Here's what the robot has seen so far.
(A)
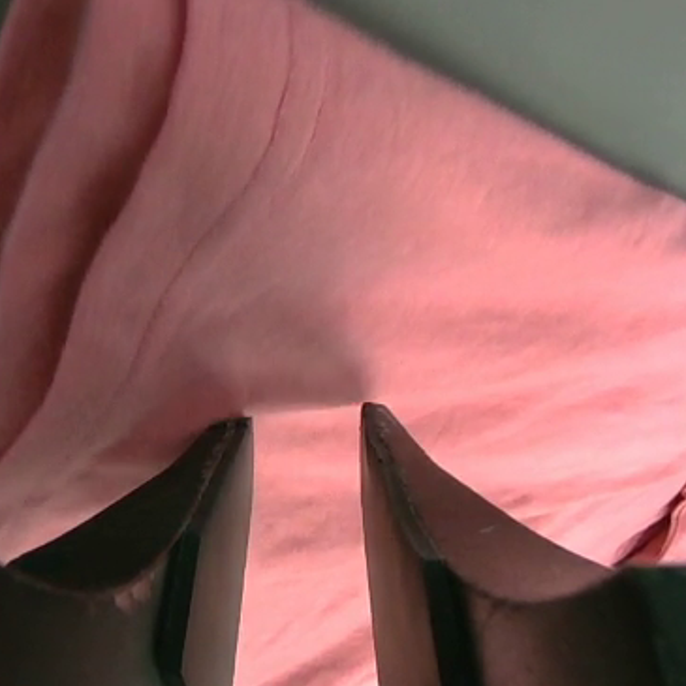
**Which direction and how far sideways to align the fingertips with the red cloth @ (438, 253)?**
About 2.6 centimeters to the right.

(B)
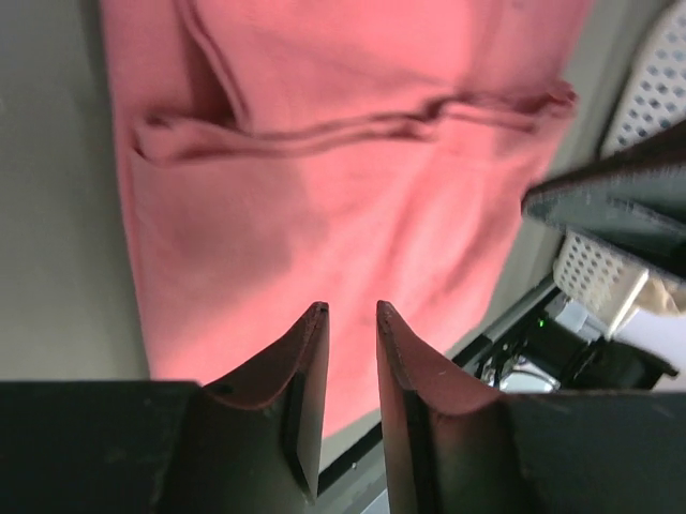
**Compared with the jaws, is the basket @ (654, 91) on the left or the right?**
Right, no doubt.

